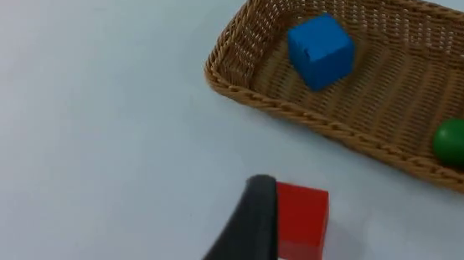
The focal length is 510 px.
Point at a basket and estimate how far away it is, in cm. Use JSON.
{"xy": [434, 63], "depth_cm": 55.2}
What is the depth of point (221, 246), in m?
0.08
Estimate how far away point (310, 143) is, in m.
0.52
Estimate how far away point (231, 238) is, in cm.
8.5
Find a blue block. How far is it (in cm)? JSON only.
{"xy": [321, 47], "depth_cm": 50.5}
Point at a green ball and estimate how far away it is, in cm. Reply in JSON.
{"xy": [458, 139], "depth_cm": 44.7}
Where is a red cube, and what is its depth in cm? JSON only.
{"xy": [304, 209], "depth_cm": 41.6}
